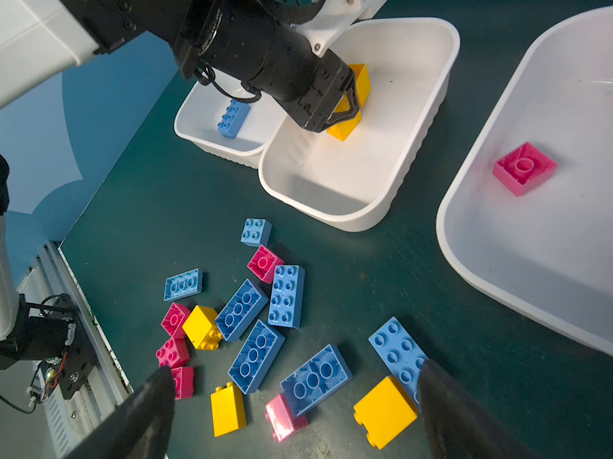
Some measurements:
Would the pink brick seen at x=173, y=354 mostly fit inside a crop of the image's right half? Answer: no
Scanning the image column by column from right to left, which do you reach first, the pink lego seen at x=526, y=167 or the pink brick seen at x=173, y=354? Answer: the pink lego
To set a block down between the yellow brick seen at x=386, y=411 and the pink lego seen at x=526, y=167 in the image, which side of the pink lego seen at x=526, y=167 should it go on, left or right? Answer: left
